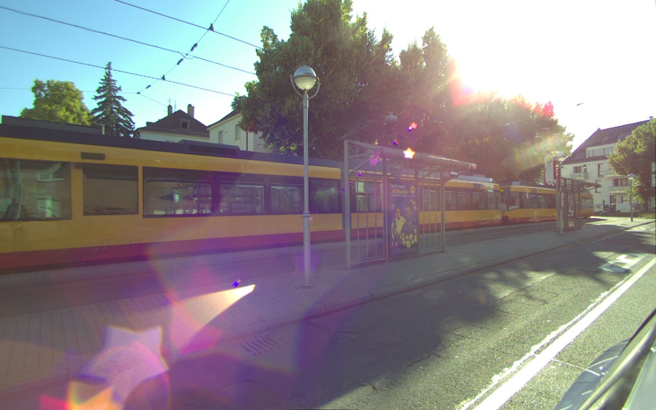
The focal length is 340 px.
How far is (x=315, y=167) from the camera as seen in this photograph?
12.7 m

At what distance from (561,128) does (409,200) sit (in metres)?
35.8

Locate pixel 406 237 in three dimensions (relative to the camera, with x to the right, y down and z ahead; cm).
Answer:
(211, 89, 867)

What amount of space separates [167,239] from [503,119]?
95.6 ft

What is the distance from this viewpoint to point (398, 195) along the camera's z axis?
8.52 metres

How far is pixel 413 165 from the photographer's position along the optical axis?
30.0 feet

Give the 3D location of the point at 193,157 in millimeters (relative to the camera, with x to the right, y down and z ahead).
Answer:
(-3749, -1217, 9806)

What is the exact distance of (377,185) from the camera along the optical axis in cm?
814

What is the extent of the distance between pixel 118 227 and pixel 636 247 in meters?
15.6

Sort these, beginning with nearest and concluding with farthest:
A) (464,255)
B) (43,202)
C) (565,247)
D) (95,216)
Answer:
(43,202)
(95,216)
(464,255)
(565,247)

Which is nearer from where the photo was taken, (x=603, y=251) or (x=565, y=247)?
(x=603, y=251)

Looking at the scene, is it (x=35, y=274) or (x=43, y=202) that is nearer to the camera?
(x=35, y=274)

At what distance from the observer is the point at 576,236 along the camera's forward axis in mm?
14120

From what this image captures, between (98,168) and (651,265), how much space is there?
48.5 ft

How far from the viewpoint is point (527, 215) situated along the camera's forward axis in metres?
25.9

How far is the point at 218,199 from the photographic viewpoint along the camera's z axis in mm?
10127

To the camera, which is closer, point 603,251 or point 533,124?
point 603,251

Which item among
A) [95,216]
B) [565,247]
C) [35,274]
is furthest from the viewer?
[565,247]

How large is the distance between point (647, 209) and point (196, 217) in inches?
2259

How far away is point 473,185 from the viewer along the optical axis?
67.4 feet

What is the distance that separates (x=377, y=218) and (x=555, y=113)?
122ft

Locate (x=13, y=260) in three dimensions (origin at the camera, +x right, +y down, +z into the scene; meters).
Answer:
(-6.61, 1.23, 7.23)

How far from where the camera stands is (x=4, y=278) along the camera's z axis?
6.49 m
